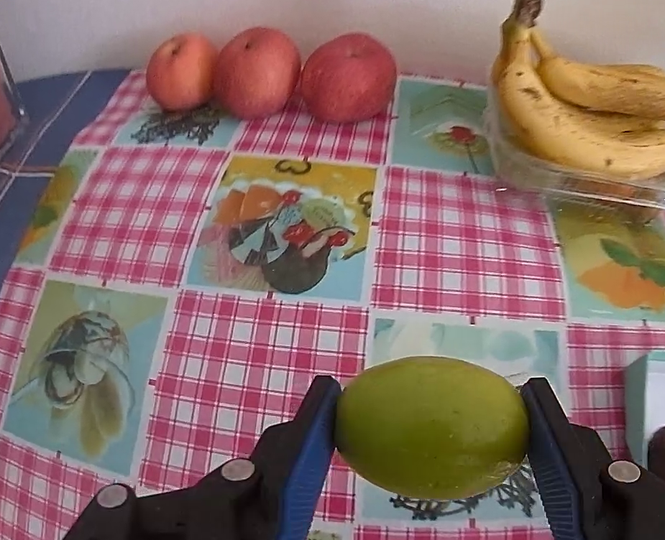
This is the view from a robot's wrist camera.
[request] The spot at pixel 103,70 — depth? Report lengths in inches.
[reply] About 16.9 inches
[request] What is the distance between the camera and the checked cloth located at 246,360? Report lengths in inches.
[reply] About 9.8 inches
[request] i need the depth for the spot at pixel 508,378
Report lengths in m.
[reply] About 0.236 metres
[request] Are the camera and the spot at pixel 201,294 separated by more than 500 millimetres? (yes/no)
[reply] No
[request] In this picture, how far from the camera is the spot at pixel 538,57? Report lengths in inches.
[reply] About 10.2 inches
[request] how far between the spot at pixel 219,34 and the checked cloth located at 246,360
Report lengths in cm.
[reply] About 32.2 centimetres
